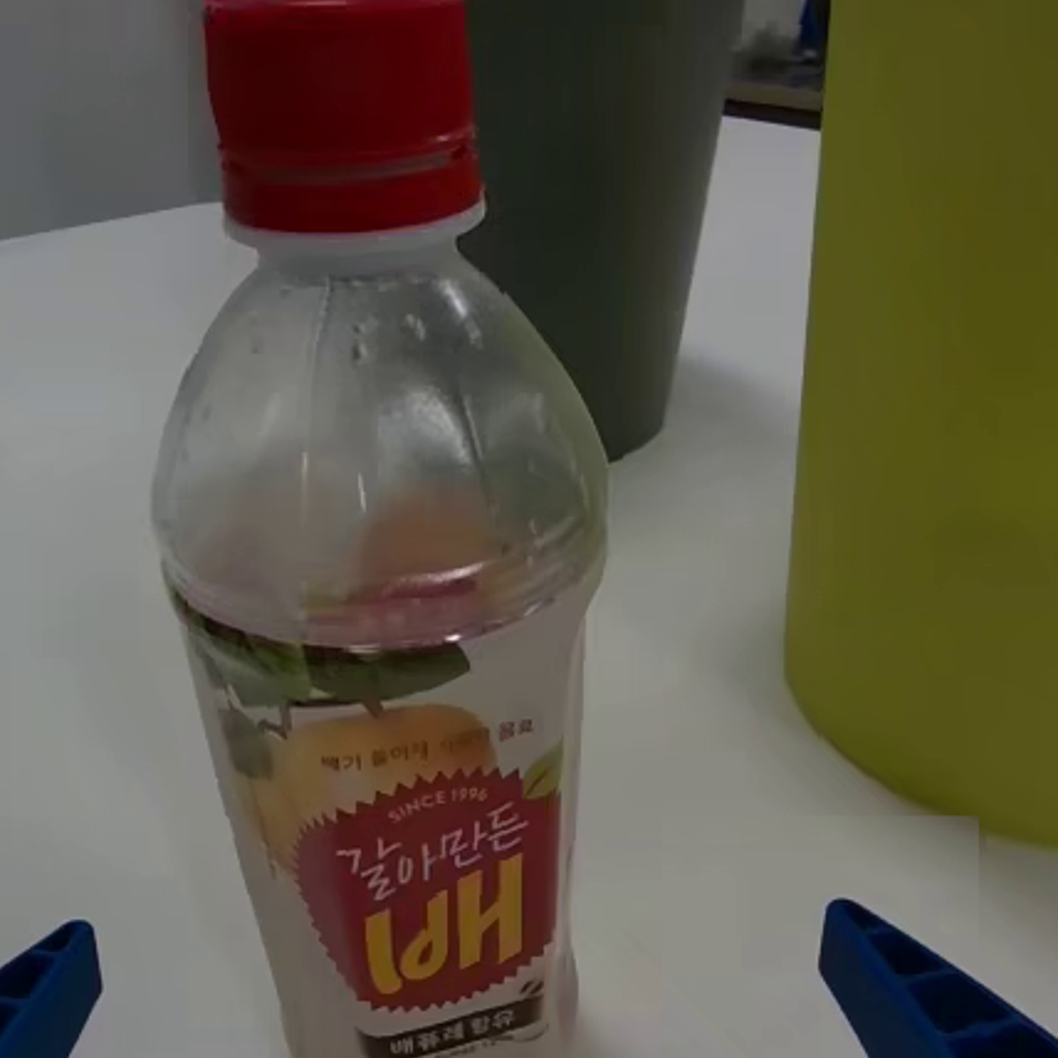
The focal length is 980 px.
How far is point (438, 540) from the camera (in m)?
0.119
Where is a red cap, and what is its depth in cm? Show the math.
Position in the image: (342, 107)
Edge pixels: (216, 120), (472, 97)
Size in pixels = √((472 - 216)² + (120 - 97)²) = 257 px
Actual size ≈ 2.9 cm
Distance from the camera = focal length × actual size / size in pixels = 980 × 2.9 / 257 = 11.1 cm
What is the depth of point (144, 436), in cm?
51.8
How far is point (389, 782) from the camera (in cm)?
13.8
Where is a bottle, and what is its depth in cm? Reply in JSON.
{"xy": [389, 582], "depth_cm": 12.0}
